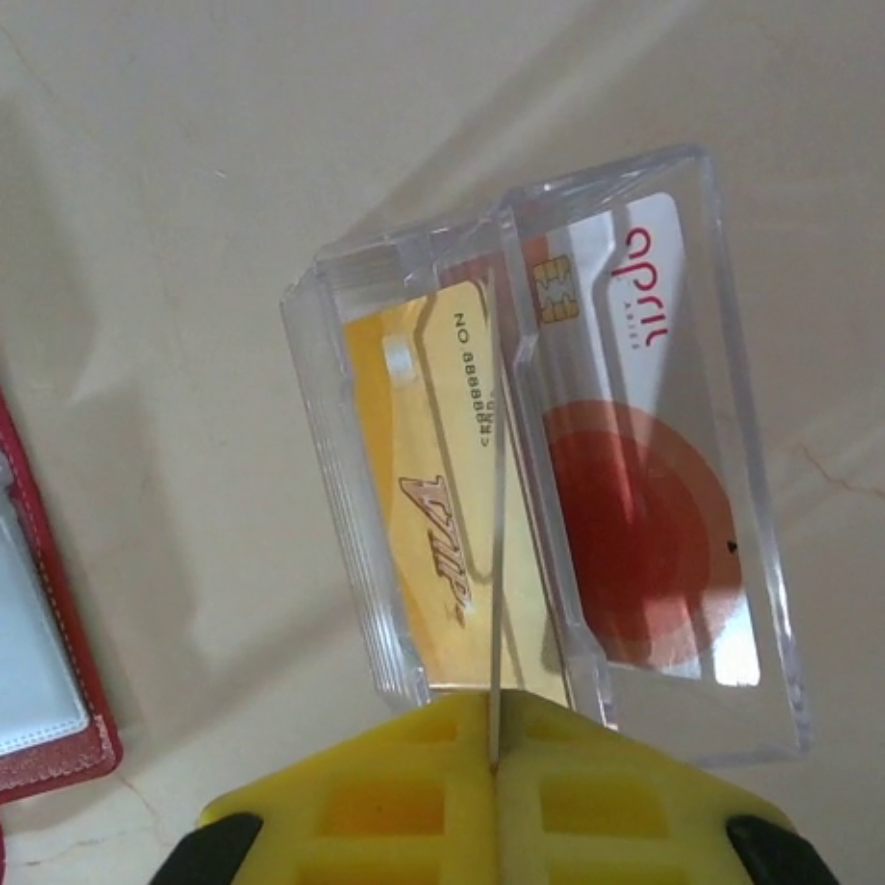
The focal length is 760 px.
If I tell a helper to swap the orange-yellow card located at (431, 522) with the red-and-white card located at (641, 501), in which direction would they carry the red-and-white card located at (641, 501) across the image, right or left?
Left.
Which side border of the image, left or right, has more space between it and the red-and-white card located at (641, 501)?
Left.
